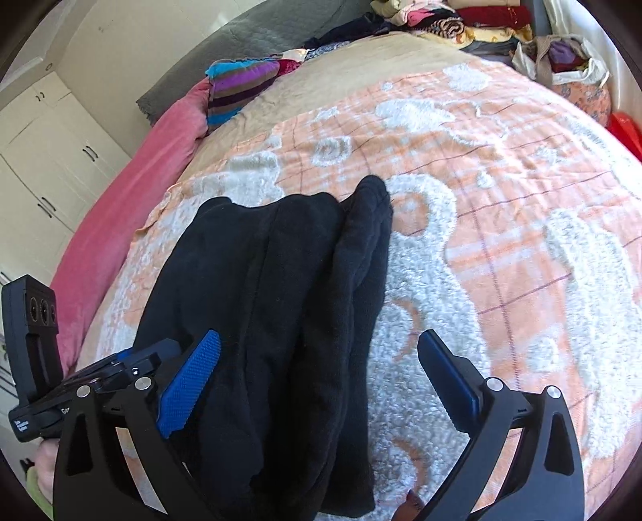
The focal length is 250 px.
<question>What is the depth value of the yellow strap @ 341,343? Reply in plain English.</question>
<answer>I can't spot any yellow strap.</answer>
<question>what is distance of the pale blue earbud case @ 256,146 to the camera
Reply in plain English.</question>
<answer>I'd need a view that shows the pale blue earbud case, and this one doesn't.</answer>
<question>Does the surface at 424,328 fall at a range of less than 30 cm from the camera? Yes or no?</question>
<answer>yes</answer>
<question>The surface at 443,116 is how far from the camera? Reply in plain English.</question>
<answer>It's 23.9 cm away.</answer>
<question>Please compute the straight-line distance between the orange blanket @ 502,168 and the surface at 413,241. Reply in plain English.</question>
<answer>About 11.6 cm apart.</answer>
